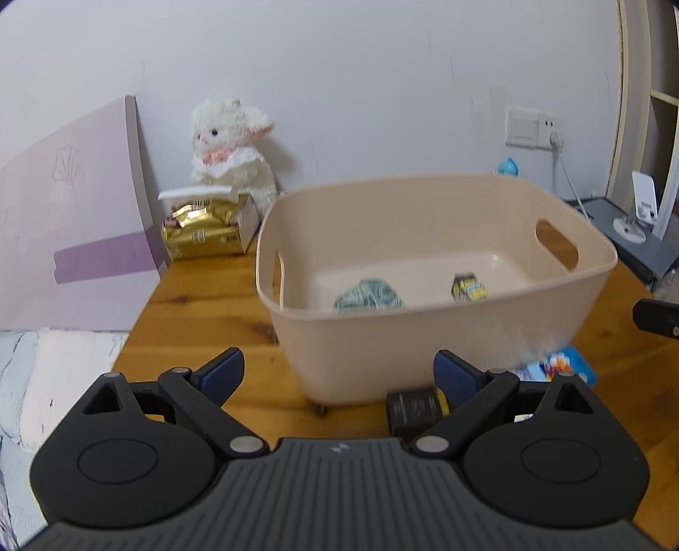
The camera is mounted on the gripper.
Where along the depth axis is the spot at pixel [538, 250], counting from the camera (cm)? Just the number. 31.9
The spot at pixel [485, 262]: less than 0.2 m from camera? nope
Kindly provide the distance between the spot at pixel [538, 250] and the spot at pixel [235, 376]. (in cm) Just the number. 34.3
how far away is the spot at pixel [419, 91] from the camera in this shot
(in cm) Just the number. 53.7
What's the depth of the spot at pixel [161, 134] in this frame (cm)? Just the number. 54.7
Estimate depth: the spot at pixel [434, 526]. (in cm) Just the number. 3.7
